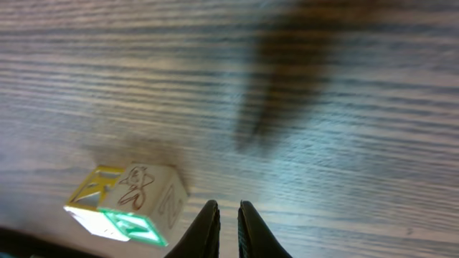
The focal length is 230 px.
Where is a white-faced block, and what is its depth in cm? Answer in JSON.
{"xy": [142, 205], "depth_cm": 11.0}
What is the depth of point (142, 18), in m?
0.076
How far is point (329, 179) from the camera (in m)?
0.101
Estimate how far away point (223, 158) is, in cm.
11.1
